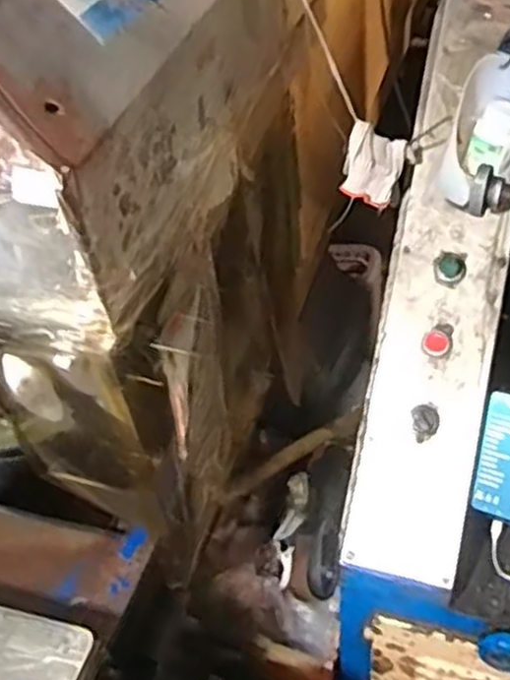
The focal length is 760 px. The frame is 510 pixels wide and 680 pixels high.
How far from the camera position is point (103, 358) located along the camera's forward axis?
0.634 meters

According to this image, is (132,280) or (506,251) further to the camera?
(506,251)

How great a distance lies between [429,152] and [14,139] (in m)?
0.552

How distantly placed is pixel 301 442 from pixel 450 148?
587mm

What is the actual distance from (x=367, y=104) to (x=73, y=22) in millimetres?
1041

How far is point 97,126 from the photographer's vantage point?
53.9cm

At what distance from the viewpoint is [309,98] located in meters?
1.044

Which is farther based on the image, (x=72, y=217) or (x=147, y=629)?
(x=147, y=629)

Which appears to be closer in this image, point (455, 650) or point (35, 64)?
point (35, 64)

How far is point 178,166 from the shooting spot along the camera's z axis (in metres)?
0.662

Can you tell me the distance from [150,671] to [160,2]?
0.751 meters

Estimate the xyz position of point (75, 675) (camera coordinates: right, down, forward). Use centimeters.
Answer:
(-15.9, 29.7, 68.9)

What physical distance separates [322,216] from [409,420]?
452 millimetres

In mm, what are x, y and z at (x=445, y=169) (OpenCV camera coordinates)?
(215, -193, 851)

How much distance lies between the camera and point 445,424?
872 millimetres

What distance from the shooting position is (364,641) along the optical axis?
98.0cm

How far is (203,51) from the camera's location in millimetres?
678

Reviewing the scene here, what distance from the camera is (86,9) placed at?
57.1cm

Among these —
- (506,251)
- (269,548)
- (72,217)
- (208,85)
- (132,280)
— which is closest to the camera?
(72,217)

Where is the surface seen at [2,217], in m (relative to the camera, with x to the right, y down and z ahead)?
(-0.178, -0.087, 0.537)

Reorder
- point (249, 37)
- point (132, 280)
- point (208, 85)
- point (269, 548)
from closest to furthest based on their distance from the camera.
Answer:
point (132, 280)
point (208, 85)
point (249, 37)
point (269, 548)

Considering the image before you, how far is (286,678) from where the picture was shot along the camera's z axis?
1190mm

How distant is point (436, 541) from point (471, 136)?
45.2cm
